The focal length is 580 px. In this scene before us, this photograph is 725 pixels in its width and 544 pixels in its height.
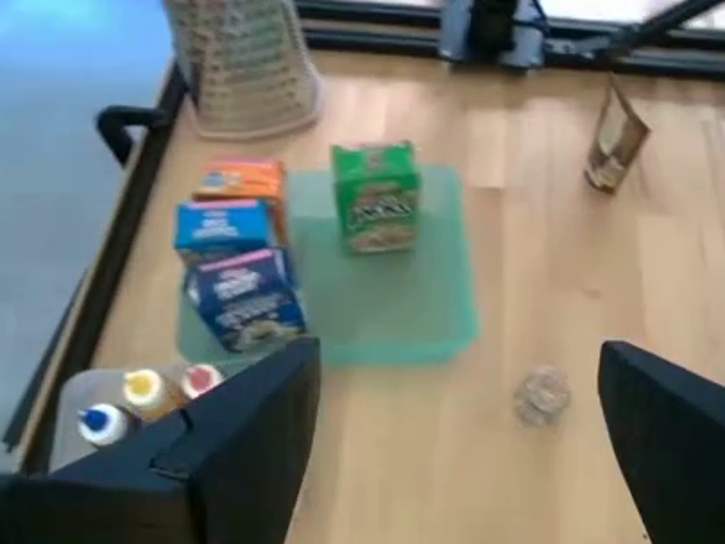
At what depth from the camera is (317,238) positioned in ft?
1.988

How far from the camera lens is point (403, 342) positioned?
0.550 metres

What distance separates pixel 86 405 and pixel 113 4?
1.970m

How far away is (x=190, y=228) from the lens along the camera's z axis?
1.534 ft

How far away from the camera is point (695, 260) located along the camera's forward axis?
1.893 ft

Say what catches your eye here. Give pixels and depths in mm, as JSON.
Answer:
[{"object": "brown packet", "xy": [614, 135], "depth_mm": 560}]

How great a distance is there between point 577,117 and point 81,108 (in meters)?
1.618

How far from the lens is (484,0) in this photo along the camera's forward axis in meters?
0.636

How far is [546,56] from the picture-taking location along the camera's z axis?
2.289 feet

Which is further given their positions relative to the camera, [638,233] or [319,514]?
[638,233]

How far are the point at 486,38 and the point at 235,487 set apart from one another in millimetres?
700

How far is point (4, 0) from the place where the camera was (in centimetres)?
205.7

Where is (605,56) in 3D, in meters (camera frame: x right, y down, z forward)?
(0.298, -0.264, 0.682)

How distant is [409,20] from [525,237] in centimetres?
34.0

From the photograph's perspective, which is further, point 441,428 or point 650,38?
point 650,38

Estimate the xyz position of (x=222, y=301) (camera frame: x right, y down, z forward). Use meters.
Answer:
(-0.103, 0.022, 0.441)

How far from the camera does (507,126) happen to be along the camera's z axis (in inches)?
26.28
